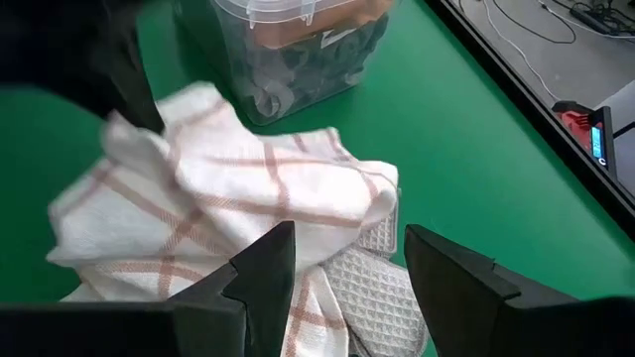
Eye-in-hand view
which is deeper the point at [82, 288] or the point at [606, 52]
A: the point at [82, 288]
B: the point at [606, 52]
B
How far do you reckon the point at [561, 74] is from the waffle cloth at pixel [367, 288]?
A: 2.23 m
B: 1.23 m
A
Let me know the depth of the waffle cloth at pixel [367, 288].
A: 0.23 m
B: 0.12 m
A
Tell me by how much the point at [561, 74] is farther from the camera than the point at [287, 28].
A: 6.23 m
B: 1.63 m
C: 3.18 m
D: 0.83 m
B
From this vantage point, how far off is the point at [98, 287]?
A: 0.12 m
B: 0.20 m
C: 0.34 m
D: 0.07 m
B
